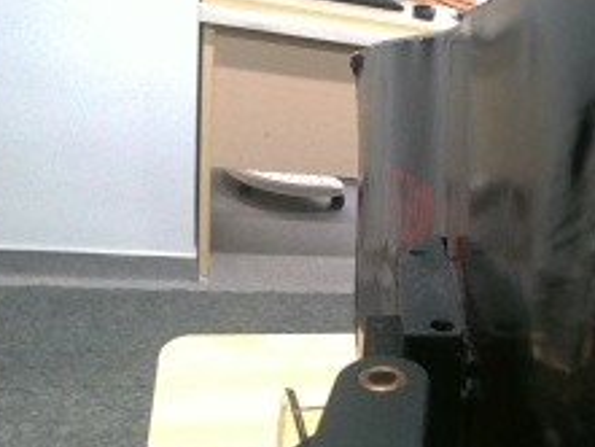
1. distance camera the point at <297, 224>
around 1.99 meters
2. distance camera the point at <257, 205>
around 2.08 meters
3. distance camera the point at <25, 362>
around 1.35 meters
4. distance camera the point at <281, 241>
around 1.88 meters
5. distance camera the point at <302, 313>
around 1.57 meters
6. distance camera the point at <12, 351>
around 1.38 meters
